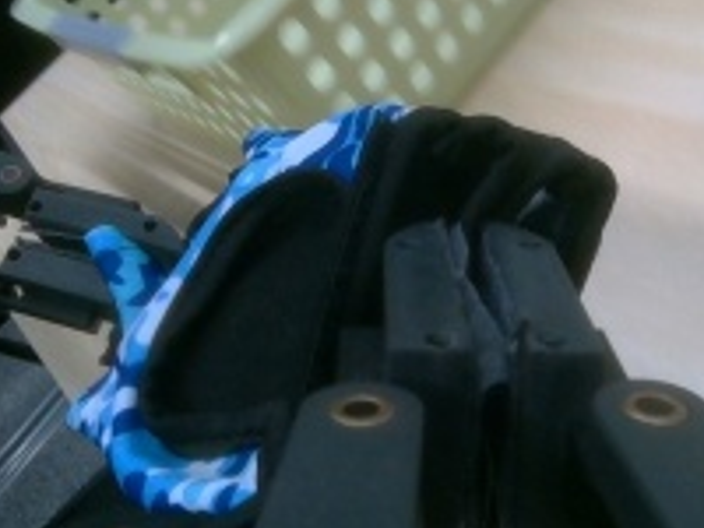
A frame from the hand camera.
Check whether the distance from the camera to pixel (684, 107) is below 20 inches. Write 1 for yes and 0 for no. 1
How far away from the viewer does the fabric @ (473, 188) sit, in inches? 4.3 inches
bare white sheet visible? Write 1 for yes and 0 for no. 0
